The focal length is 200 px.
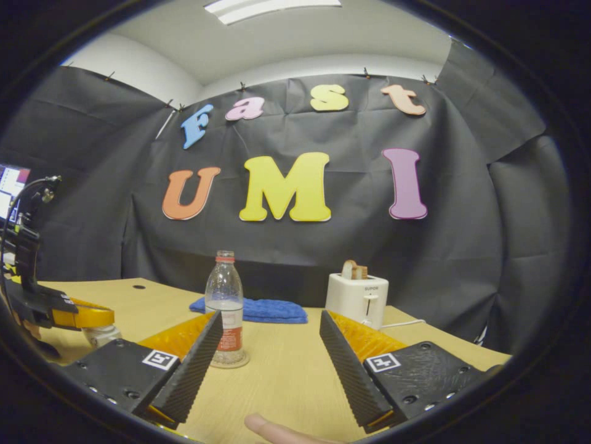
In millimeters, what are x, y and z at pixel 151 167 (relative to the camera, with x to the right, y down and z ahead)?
(-932, -422, 1001)

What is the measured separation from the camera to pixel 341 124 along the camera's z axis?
30.60 inches

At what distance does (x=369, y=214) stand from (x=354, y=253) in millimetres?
162

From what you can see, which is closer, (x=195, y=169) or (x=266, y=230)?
(x=266, y=230)

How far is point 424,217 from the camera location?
588 mm

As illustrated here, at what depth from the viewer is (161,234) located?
2.690 ft

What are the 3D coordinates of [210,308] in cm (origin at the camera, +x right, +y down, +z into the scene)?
(-12.5, 14.9, 25.2)

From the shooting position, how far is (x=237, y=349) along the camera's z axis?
25.5cm

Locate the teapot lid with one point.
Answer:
(98, 333)

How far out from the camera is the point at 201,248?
2.491ft

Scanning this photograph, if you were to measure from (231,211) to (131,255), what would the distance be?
727mm

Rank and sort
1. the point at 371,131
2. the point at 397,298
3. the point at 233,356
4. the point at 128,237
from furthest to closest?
the point at 128,237, the point at 371,131, the point at 397,298, the point at 233,356

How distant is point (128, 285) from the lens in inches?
22.02

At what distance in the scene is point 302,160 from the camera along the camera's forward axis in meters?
0.771

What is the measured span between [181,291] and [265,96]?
4.029ft

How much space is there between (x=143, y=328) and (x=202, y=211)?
634 mm

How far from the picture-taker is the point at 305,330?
440 mm

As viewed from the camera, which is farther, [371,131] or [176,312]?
[371,131]
